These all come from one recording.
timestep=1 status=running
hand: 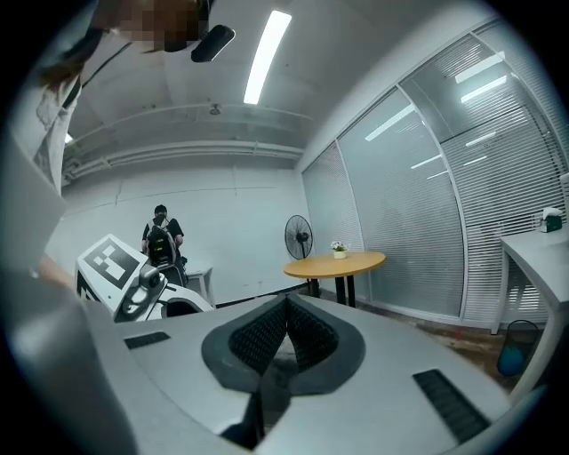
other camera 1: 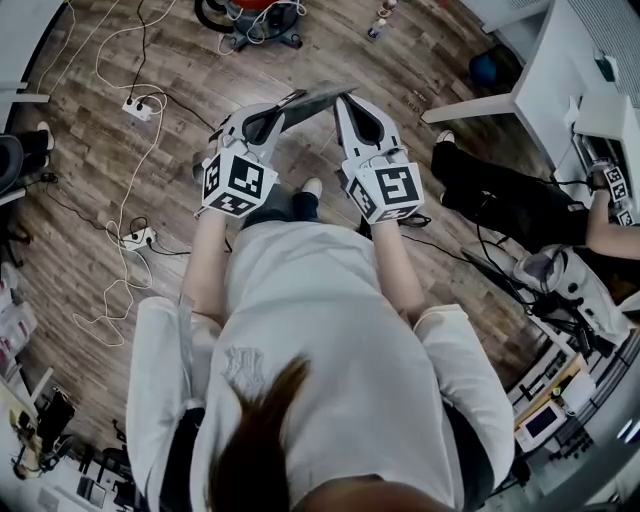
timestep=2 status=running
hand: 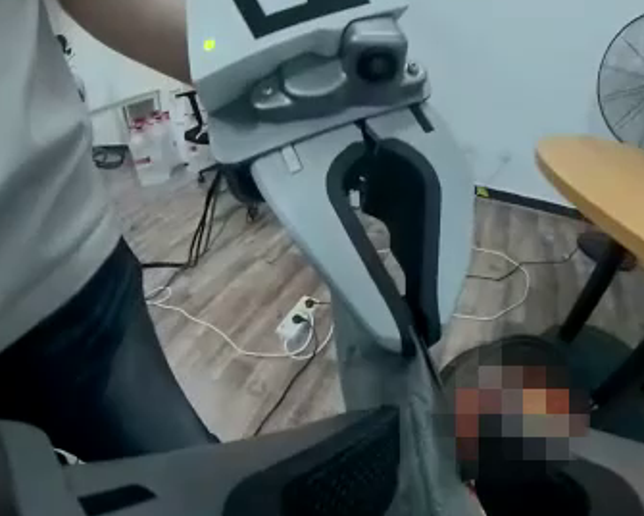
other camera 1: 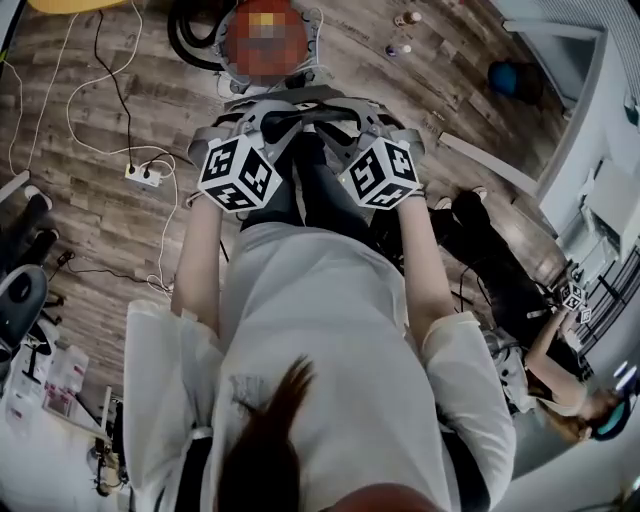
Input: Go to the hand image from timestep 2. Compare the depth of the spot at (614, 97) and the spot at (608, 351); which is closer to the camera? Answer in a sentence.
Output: The spot at (608, 351) sits closer.
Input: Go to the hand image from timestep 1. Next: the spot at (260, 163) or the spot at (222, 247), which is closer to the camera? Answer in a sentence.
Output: The spot at (222, 247) is closer to the camera.
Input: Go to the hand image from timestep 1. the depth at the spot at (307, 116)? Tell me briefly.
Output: About 1.95 m from the camera.
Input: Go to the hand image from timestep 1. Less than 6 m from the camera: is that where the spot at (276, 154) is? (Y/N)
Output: Y
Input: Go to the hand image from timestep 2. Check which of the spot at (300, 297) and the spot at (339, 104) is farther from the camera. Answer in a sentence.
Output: It would be the spot at (300, 297).
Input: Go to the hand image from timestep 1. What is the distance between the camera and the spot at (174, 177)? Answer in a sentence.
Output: That's 2.01 m.
